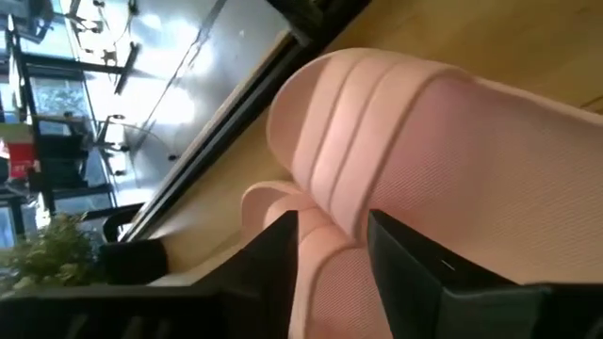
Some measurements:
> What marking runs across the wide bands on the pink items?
Raised parallel ridges
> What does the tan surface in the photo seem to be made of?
It seems to be made of wood.
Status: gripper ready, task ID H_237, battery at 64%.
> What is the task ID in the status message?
H_237
> Tell me how far into the scene the point at (122, 151) sits, measured from the camera. In centimetres, please. Write numbers in words.
Three hundred two centimetres
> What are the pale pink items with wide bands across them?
They look like a pair of slide sandals.
